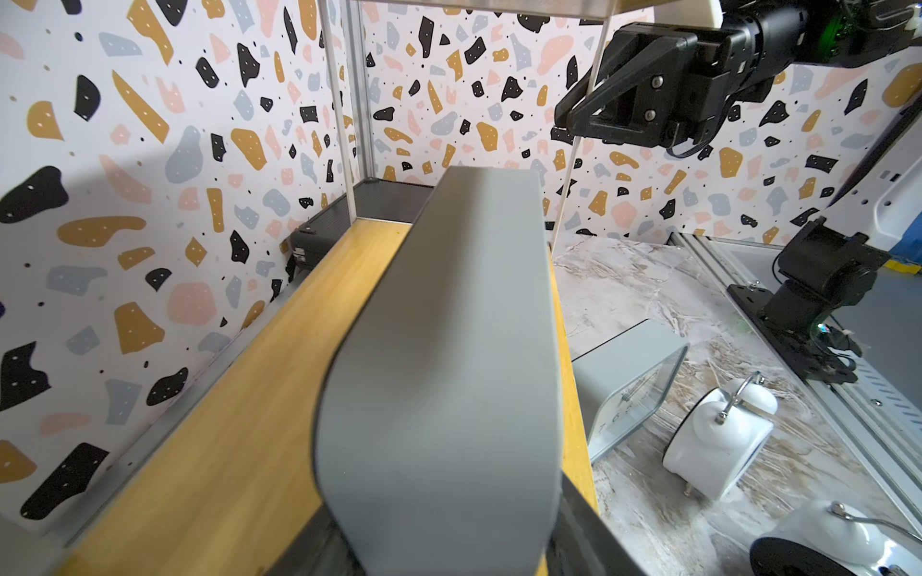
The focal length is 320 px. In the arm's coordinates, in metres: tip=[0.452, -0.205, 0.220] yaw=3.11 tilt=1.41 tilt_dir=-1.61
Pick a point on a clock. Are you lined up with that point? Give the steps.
Clock: pixel (625, 373)
Going straight down, the gripper lands at: (456, 482)
Offset right in the image ~ 0.146 m
Offset up in the image ~ 0.138 m
Image right, in the arm's axes = (cos(yaw), sin(yaw)) = (cos(3.11), sin(3.11)) = (-1.000, 0.032)
Image up, in the arm's axes = (-sin(yaw), cos(yaw)) = (-0.032, -1.000)
Move = offset right * image right + offset up * image up = 0.146 * (-1.000, 0.032) + 0.138 * (-0.032, -1.000) = (-0.150, -0.133) m
New position = tip + move = (0.452, -0.205) + (-0.150, -0.133) = (0.302, -0.338) m
Distance to move = sqrt((-0.150)**2 + (-0.133)**2) = 0.200 m
Lined up (within 0.02 m)? 0.200 >= 0.02, so no
